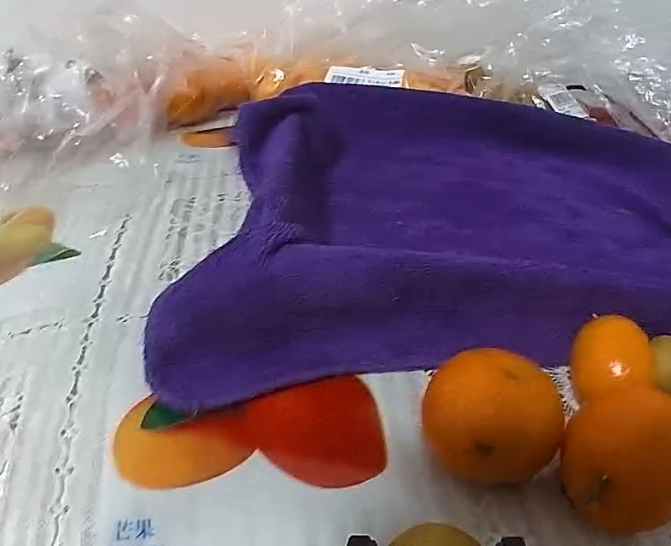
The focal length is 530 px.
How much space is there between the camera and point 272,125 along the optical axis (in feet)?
0.88

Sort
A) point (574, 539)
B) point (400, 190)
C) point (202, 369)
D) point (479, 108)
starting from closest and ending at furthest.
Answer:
point (574, 539), point (202, 369), point (400, 190), point (479, 108)

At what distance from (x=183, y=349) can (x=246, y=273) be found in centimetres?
3.0

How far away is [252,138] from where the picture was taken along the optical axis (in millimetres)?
260

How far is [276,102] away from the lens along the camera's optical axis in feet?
0.89

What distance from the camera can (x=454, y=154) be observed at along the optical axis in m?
0.33

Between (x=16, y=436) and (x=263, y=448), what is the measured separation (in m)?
0.09

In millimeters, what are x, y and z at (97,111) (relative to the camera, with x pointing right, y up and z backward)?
(-149, 108, -296)

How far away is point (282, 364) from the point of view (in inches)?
6.50

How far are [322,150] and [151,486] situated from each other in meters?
0.20

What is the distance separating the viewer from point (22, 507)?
0.13 m

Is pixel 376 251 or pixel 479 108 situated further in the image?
pixel 479 108

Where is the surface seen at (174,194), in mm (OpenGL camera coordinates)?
(-88, 46, -278)

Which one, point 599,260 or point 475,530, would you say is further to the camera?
point 599,260

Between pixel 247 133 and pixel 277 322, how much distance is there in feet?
0.44

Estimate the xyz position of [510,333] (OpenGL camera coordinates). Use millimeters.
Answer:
(60, -20, -172)

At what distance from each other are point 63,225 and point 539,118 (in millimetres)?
300

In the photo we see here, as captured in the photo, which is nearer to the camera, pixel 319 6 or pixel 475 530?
pixel 475 530

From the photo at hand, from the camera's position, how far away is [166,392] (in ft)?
0.51

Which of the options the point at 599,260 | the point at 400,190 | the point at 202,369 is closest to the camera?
the point at 202,369

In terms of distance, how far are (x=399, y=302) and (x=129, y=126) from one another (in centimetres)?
23.2

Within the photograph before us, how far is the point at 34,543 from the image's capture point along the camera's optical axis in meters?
0.12

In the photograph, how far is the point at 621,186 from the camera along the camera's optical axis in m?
0.31
